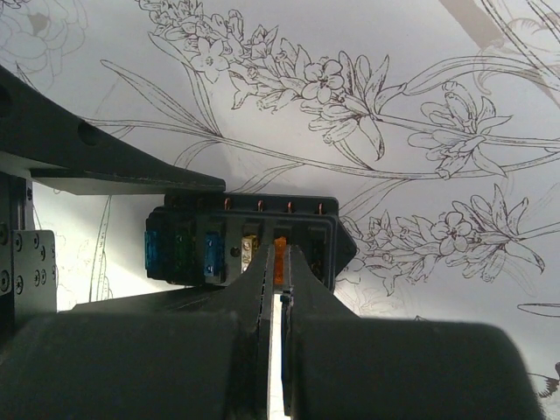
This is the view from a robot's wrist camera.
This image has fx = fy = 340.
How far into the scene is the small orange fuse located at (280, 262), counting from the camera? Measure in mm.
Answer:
around 124 millimeters
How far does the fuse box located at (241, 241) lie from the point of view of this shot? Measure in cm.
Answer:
around 16.5 centimeters
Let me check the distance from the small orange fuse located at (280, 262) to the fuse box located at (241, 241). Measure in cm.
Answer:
around 4.6 centimeters
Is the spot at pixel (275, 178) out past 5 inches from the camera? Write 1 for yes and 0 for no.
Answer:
1
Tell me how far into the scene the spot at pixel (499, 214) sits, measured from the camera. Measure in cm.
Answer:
around 16.8 centimeters
